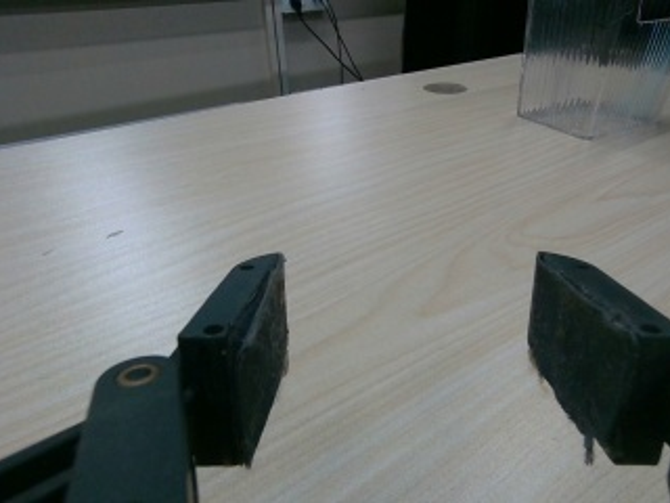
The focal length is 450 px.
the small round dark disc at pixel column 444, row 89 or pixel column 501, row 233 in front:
Pixel column 501, row 233
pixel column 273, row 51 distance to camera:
152.2 centimetres
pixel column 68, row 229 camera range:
26.0 centimetres
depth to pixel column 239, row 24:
143.3 centimetres
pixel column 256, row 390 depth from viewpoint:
7.9 centimetres
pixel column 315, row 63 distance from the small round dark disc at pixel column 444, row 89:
124.5 centimetres
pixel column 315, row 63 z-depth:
161.9 centimetres
